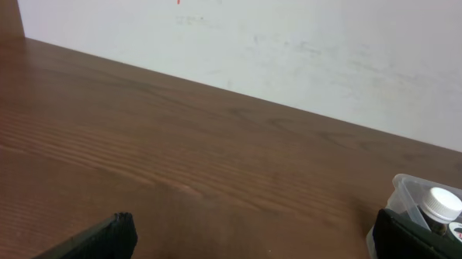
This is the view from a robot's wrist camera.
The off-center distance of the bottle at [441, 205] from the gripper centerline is 18 cm to the right.
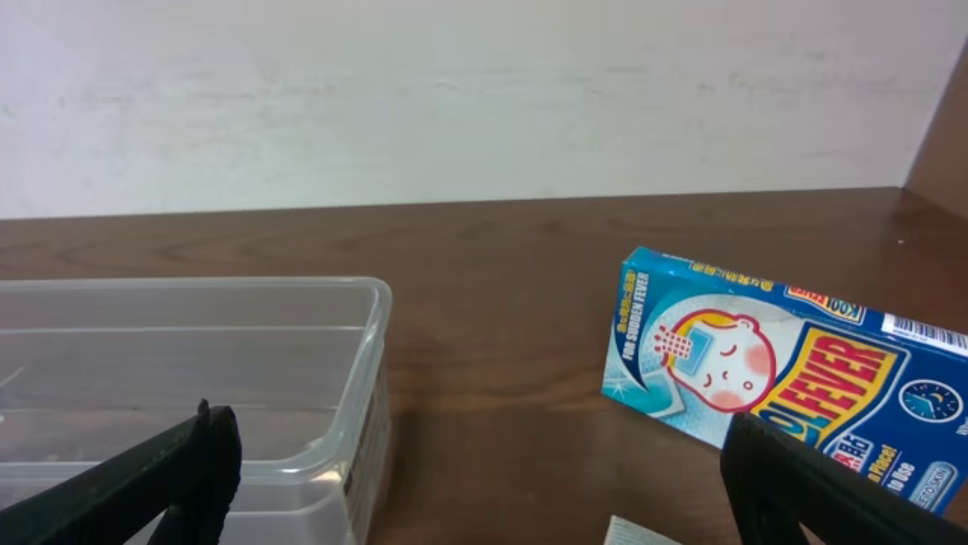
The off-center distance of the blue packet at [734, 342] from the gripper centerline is 14 cm to the right.
